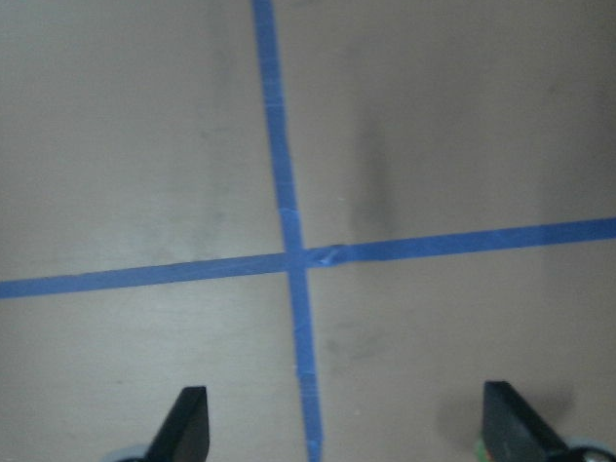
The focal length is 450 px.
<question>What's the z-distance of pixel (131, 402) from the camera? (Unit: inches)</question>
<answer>9.9 in</answer>
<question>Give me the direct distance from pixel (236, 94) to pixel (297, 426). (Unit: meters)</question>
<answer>0.175 m</answer>
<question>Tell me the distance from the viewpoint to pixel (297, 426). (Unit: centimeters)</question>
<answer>24.3 cm</answer>
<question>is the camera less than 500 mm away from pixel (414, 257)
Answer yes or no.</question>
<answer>Yes</answer>
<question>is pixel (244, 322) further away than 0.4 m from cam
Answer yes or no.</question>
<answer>No</answer>
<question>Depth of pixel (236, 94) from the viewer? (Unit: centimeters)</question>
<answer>21.4 cm</answer>
